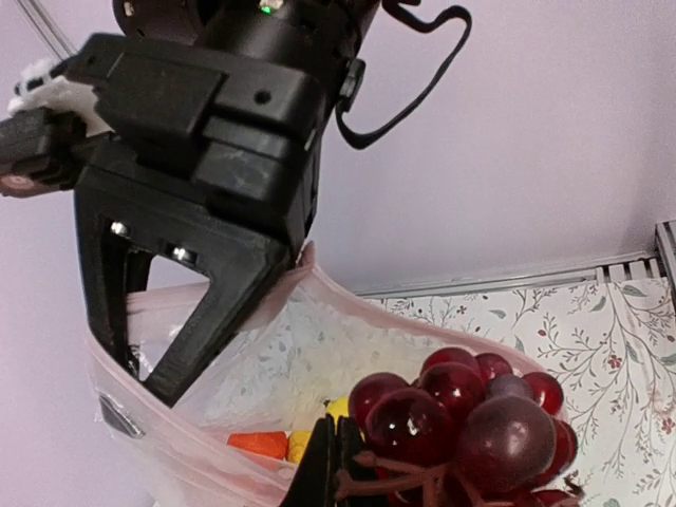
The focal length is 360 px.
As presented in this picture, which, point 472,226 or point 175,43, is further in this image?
point 472,226

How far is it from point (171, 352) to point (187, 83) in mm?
69

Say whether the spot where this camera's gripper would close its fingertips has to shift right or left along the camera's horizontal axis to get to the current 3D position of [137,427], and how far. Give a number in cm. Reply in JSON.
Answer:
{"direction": "left", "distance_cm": 6.0}

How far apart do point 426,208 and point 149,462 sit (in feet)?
1.460

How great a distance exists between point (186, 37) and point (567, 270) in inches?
19.12

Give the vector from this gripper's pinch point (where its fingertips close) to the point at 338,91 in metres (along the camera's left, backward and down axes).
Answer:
(-0.001, -0.017, -0.104)

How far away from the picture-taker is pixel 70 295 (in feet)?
1.541

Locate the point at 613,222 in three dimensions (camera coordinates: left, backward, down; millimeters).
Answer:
(-358, -368, -34)

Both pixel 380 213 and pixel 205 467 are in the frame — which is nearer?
pixel 205 467

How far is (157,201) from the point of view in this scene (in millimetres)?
84

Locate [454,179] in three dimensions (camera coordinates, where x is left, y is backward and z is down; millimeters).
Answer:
(-149, -427, -87)

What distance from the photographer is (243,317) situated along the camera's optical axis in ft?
0.302

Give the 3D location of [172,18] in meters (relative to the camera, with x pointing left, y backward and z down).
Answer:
(0.072, -0.127, -0.103)

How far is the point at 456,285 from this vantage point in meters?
0.501

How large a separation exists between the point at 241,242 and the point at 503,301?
0.424 m

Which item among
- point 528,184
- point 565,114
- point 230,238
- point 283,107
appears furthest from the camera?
point 528,184

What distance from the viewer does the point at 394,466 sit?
67 mm

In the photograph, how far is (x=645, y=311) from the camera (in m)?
0.291

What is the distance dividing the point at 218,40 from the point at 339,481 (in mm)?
119

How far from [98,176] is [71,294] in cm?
53.8

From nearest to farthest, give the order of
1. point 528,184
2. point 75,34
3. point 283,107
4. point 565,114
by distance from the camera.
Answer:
point 283,107, point 565,114, point 528,184, point 75,34

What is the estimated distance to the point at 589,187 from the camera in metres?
0.354

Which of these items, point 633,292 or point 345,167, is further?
point 345,167

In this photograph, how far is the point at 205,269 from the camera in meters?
0.085

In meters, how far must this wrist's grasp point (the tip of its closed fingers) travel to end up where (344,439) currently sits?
0.017

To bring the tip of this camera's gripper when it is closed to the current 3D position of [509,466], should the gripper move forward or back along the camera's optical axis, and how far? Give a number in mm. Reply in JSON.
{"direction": "back", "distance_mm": 37}

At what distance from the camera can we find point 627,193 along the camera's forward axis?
335 millimetres
